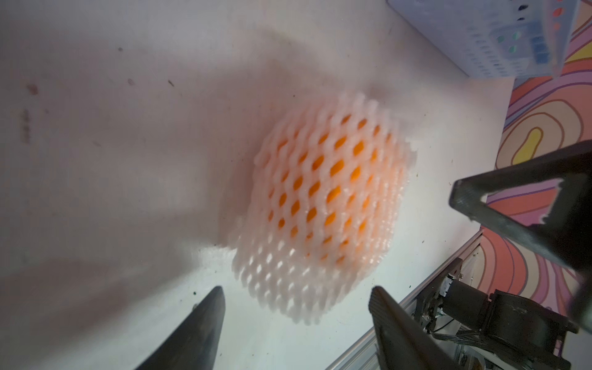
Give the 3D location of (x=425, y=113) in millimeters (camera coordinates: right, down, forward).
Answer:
(141, -70, 226)

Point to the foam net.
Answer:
(320, 208)

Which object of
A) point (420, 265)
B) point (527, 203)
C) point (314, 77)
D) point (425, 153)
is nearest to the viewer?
point (314, 77)

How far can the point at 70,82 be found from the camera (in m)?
0.067

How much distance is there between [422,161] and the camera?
0.246 m

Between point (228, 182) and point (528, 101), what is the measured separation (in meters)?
0.712

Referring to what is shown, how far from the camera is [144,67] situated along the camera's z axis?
0.253 feet

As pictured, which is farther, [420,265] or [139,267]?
[420,265]

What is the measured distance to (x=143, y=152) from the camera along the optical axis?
0.271 ft

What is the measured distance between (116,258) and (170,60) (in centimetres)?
7.8

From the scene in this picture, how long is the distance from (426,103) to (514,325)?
32.5 cm

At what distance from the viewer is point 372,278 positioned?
0.743 feet

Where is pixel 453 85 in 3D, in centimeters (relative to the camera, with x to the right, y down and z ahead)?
(19.6, -11.3, 25.9)

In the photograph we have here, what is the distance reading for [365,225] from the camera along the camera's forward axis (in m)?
0.089

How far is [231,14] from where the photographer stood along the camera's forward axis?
90 mm

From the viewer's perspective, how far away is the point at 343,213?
0.272ft

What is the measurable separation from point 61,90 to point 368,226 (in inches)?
4.65

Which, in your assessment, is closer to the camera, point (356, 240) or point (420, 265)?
point (356, 240)
